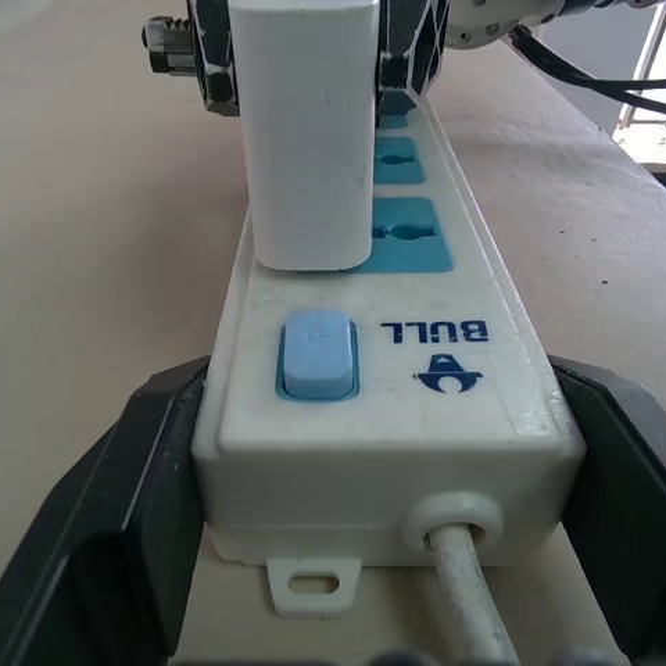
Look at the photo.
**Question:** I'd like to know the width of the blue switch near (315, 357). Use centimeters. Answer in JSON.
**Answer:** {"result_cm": 1.2}

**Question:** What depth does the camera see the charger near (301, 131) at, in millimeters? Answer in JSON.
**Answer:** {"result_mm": 87}

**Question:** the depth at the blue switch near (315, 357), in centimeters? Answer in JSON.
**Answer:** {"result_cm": 8.4}

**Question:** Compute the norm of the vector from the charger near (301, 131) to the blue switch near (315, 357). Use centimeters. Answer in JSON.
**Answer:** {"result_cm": 3.6}

